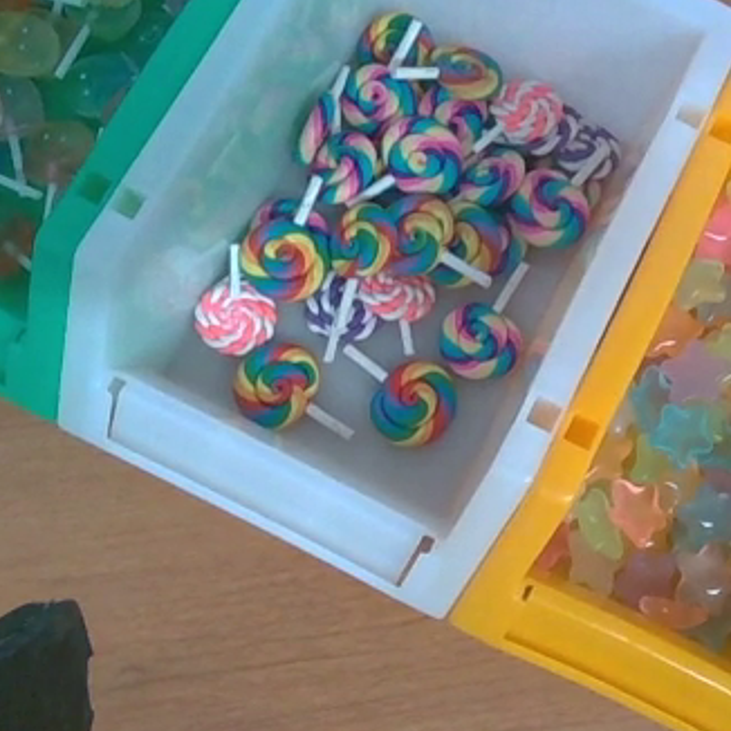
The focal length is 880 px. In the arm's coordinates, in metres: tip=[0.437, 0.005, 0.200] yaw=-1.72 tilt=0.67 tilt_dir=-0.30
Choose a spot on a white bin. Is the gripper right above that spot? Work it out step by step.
White bin: at (534, 3)
Spot straight below the gripper: (432, 591)
Gap right in the picture: about 0.026 m
Gap up in the picture: about 0.168 m
Picture right, in the arm's axes = (cos(yaw), sin(yaw)) = (cos(-1.72), sin(-1.72)) = (-0.149, -0.989)
Picture up, in the arm's axes = (-sin(yaw), cos(yaw)) = (0.989, -0.149)
Move = gap right * picture right + gap up * picture up = 0.026 * (-0.149, -0.989) + 0.168 * (0.989, -0.149) = (0.162, -0.051) m
New position = tip + move = (0.437, 0.005) + (0.162, -0.051) = (0.599, -0.046) m
Distance to move = sqrt(0.162^2 + (-0.051)^2) = 0.170 m
Lined up (within 0.02 m)? 0.170 >= 0.02, so no
